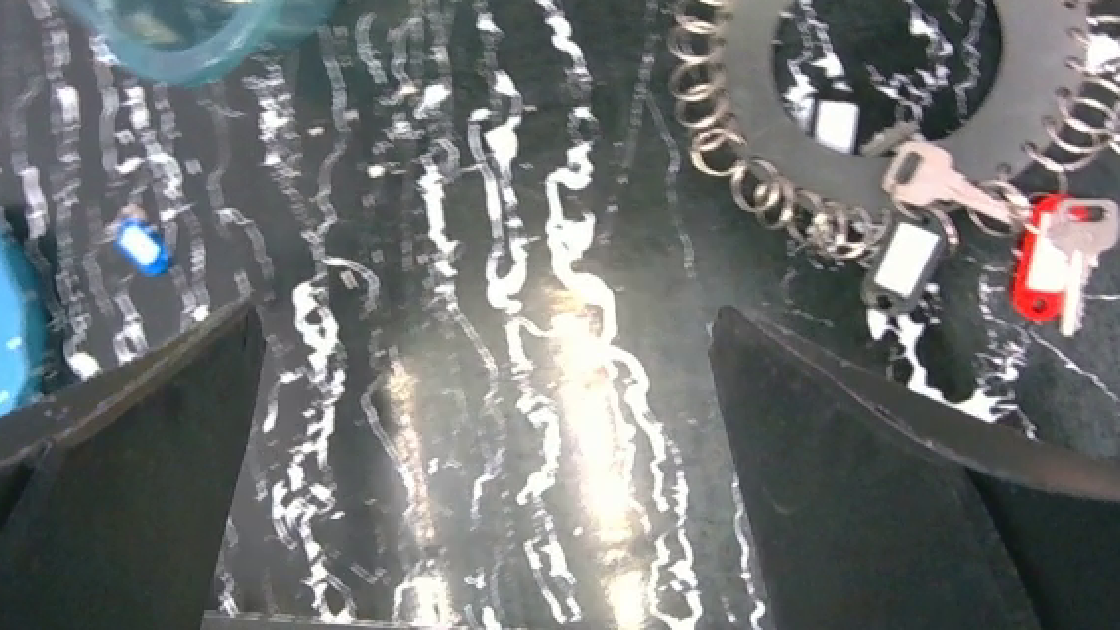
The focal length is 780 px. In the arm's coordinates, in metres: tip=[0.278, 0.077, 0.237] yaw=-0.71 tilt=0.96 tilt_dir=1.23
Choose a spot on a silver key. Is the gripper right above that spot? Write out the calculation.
Silver key: pixel (1083, 228)
Where the gripper would land: (721, 257)
Error right in the picture ≈ 0.134 m
Error up in the picture ≈ 0.013 m
Picture right, in the arm's axes = (cos(yaw), sin(yaw)) = (cos(-0.71), sin(-0.71)) = (0.758, -0.652)
Picture up, in the arm's axes = (-sin(yaw), cos(yaw)) = (0.652, 0.758)
Move = error right * picture right + error up * picture up = 0.134 * (0.758, -0.652) + 0.013 * (0.652, 0.758) = (0.110, -0.078) m
Goal = tip + move = (0.278, 0.077) + (0.110, -0.078) = (0.388, -0.001) m
Length of the move = sqrt(0.110^2 + (-0.078)^2) = 0.135 m
Lined up (within 0.02 m)? 0.135 >= 0.02, so no
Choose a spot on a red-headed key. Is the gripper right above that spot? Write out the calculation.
Red-headed key: pixel (1043, 274)
Where the gripper would land: (721, 257)
Error right in the picture ≈ 0.122 m
Error up in the picture ≈ -0.005 m
Picture right, in the arm's axes = (cos(yaw), sin(yaw)) = (cos(-0.71), sin(-0.71)) = (0.758, -0.652)
Picture up, in the arm's axes = (-sin(yaw), cos(yaw)) = (0.652, 0.758)
Move = error right * picture right + error up * picture up = 0.122 * (0.758, -0.652) + (-0.005) * (0.652, 0.758) = (0.089, -0.083) m
Goal = tip + move = (0.278, 0.077) + (0.089, -0.083) = (0.367, -0.006) m
Length of the move = sqrt(0.089^2 + (-0.083)^2) = 0.122 m
Lined up (within 0.02 m)? 0.122 >= 0.02, so no
